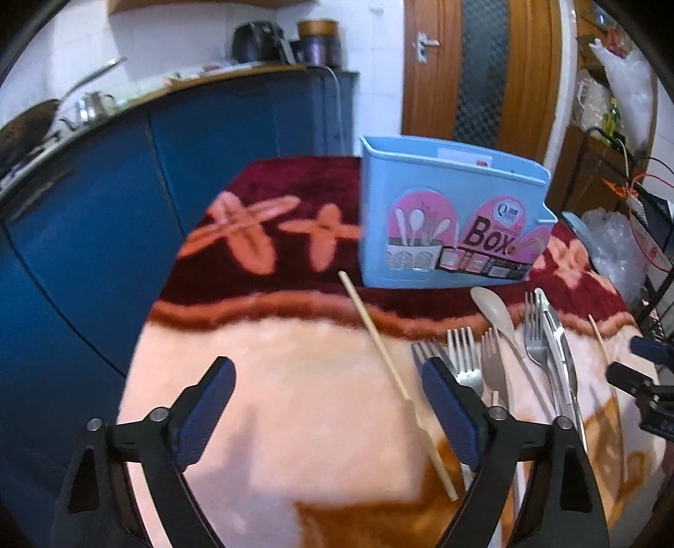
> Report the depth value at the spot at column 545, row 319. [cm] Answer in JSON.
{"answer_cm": 17.5}
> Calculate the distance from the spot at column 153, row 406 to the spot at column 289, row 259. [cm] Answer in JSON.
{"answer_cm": 17.7}
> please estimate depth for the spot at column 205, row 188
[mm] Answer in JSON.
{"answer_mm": 617}
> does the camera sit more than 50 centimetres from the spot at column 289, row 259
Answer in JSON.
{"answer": false}
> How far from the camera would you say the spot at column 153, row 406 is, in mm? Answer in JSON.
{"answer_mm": 143}
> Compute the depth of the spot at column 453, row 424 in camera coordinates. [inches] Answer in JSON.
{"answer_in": 3.0}
